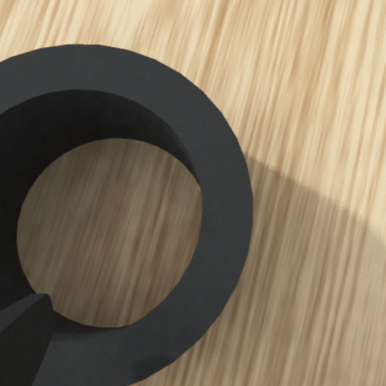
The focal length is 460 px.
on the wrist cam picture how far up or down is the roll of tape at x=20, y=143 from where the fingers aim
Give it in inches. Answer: 0.9 inches up
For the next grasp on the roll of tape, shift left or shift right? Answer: left
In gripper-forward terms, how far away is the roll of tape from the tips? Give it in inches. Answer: approximately 2.4 inches
